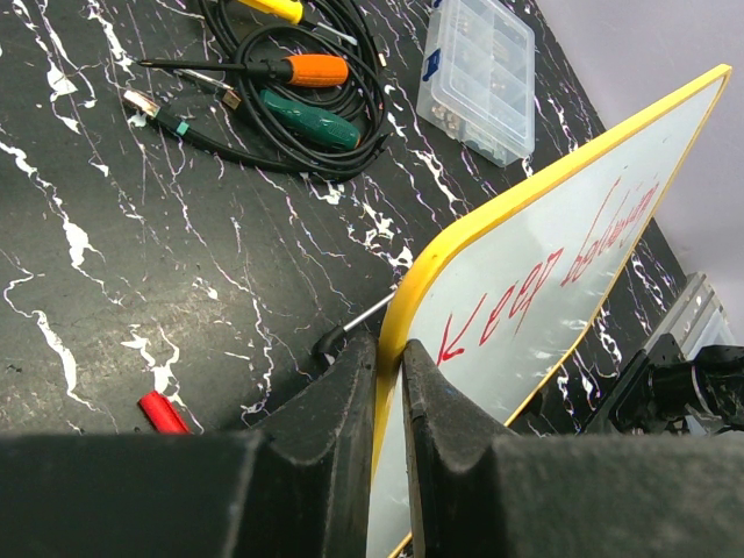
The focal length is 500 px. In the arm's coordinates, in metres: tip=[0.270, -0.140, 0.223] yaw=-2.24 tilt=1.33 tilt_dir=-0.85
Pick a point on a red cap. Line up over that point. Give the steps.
Red cap: at (163, 412)
Going straight down, the gripper lands at: (387, 343)
Error right in the image ≈ -0.017 m
Error up in the image ≈ 0.002 m
Image right, in the arm's axes = (cos(yaw), sin(yaw)) = (cos(-2.24), sin(-2.24)) = (-0.620, -0.784)
Image up, in the arm's axes = (-sin(yaw), cos(yaw)) = (0.784, -0.620)
Move = error right * image right + error up * image up = -0.017 * (-0.620, -0.784) + 0.002 * (0.784, -0.620) = (0.012, 0.012) m
Goal = tip + move = (0.270, -0.140) + (0.012, 0.012) = (0.282, -0.128) m
Distance to move = sqrt(0.012^2 + 0.012^2) = 0.017 m
Lined up already (within 0.02 m)? 0.017 < 0.02, so yes
